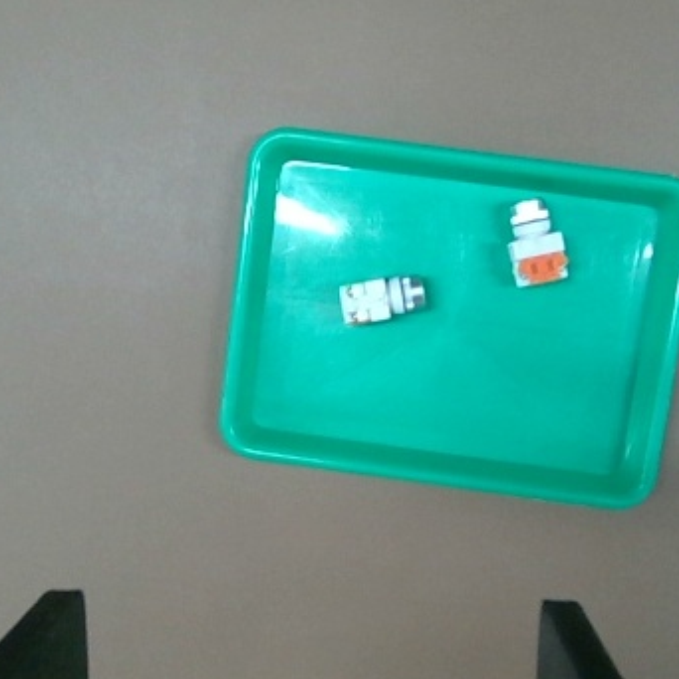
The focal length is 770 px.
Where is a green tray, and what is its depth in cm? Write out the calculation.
Position in the image: (507, 390)
Edges: (234, 289), (677, 346)
Size in the image = √((677 - 234)² + (346 - 289)²) = 447 px
Real size ≈ 33.7 cm
Distance from the camera = focal length · real size / size in the image = 770 · 33.7 / 447 = 58.1 cm
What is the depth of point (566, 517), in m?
0.617
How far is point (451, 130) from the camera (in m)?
0.590
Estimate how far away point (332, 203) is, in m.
0.598
